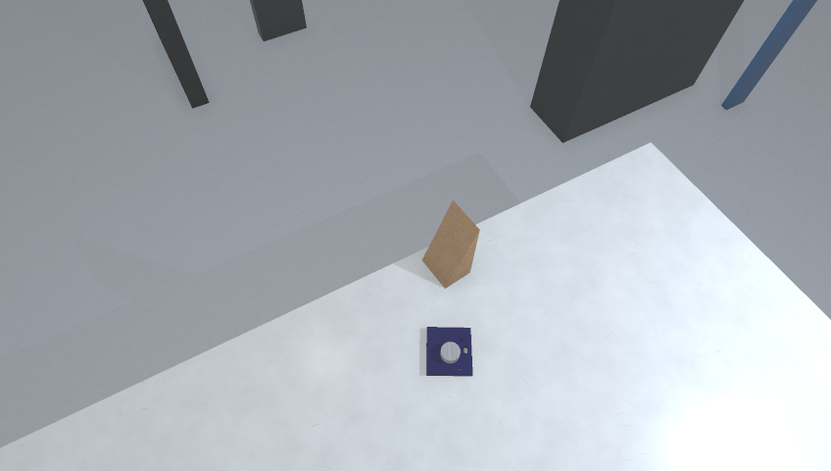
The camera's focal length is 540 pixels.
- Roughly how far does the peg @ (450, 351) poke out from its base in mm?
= 15
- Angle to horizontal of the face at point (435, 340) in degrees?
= 0
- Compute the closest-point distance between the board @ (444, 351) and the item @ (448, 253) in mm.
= 87
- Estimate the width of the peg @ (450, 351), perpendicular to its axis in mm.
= 37
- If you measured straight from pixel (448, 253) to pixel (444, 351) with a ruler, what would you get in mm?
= 189
